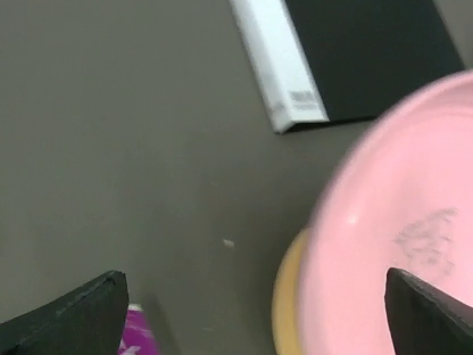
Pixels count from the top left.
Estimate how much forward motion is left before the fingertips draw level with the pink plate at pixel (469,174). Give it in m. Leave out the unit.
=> 0.095
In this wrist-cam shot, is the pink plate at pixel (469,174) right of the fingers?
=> Yes.
